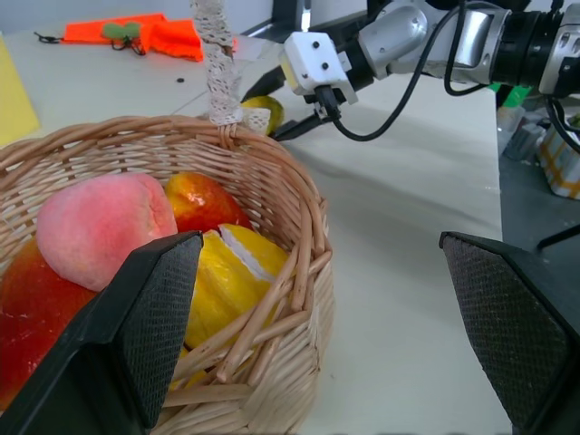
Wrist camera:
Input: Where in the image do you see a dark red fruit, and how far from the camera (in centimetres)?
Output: (32, 304), 17.7 cm
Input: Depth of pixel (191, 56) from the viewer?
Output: 58.3 cm
